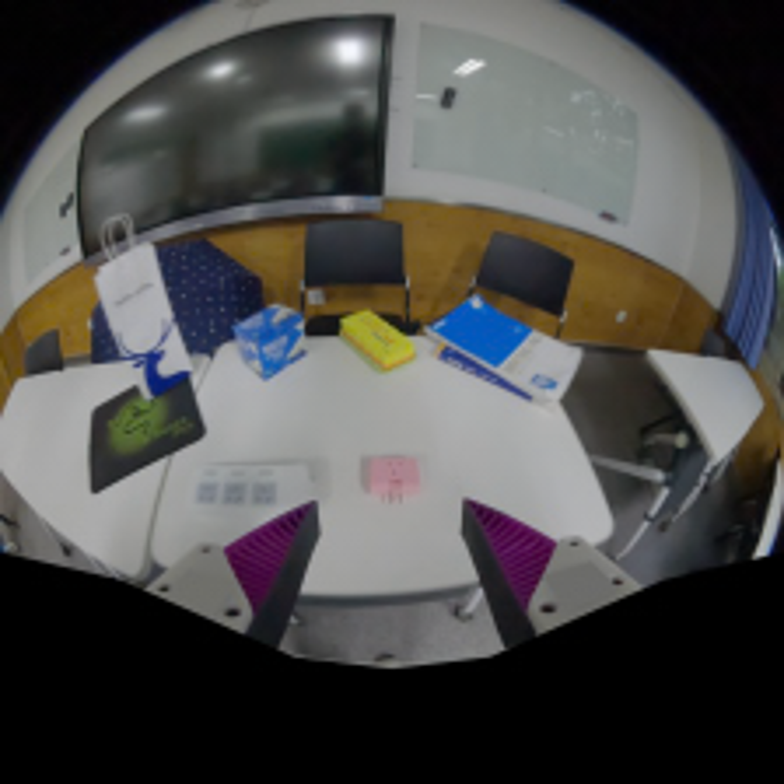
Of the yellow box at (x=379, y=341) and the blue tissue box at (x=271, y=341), the yellow box is less tall.
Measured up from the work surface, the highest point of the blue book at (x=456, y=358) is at 0.9 inches.
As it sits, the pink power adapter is 1.0 inches tall.
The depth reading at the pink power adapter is 15.3 inches.
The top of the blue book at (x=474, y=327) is 1.8 inches above the work surface.
